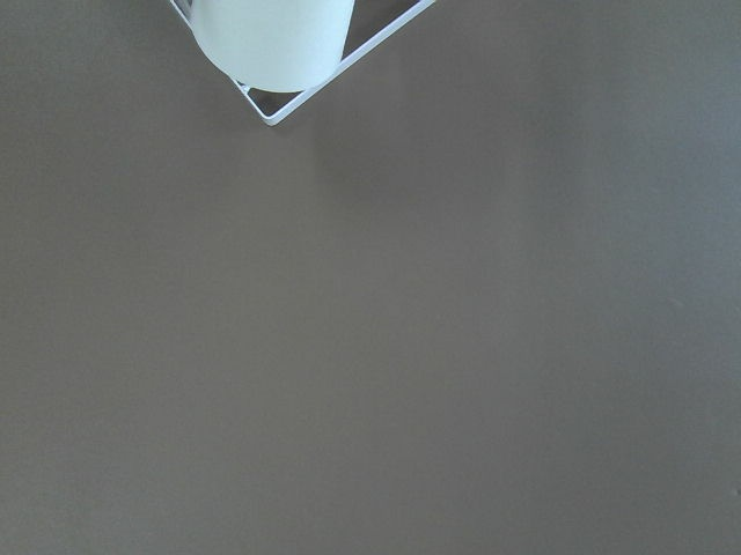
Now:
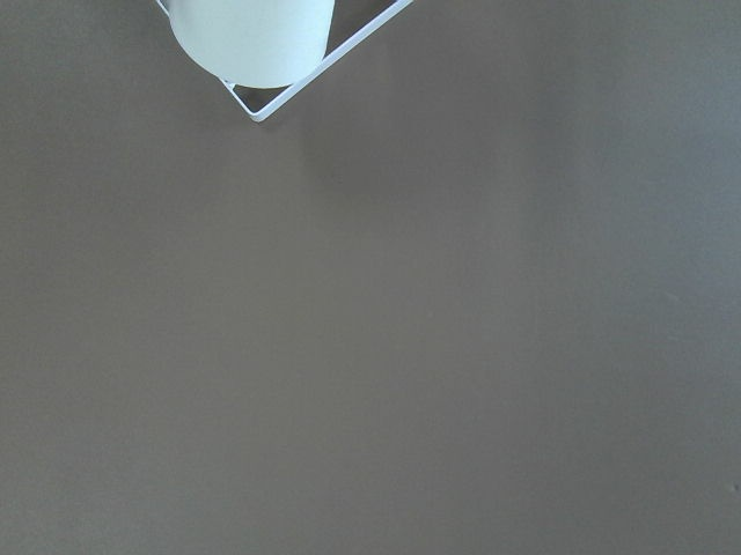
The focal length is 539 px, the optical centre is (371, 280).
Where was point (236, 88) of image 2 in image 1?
[251, 91]
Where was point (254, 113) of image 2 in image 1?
[267, 117]
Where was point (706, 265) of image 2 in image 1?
[710, 271]
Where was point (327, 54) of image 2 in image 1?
[341, 60]
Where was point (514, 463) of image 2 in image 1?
[520, 465]
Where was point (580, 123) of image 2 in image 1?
[587, 130]
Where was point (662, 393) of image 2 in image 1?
[666, 397]
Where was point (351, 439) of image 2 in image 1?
[359, 440]
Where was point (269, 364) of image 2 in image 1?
[279, 365]
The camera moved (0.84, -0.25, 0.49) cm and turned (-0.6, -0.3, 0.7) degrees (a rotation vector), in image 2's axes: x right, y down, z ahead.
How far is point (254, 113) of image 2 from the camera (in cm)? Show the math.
In image 1: (267, 117)
Lens distortion: small
Without the rotation = (267, 117) rotated by (0.6, 0.3, -0.7) degrees = (268, 112)
Parallax in x = 268 - 254 = 14 px
Pixels from centre = 268 - 371 = -103 px
Depth = (focal length · move right - pixels from centre · move ahead) / parallax = (539 · 0.84 - (-103) · 0.49) / 14 = (452.76 - (-50.47)) / 14 = 503.23 / 14 = 35.9 cm
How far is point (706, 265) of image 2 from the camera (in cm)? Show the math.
In image 1: (710, 271)
Lens distortion: small
Without the rotation = (710, 271) rotated by (0.6, 0.3, -0.7) degrees = (714, 261)
Parallax in x = 714 - 706 = 8 px, too small to triangulate
Depth ≈ 36.7 cm
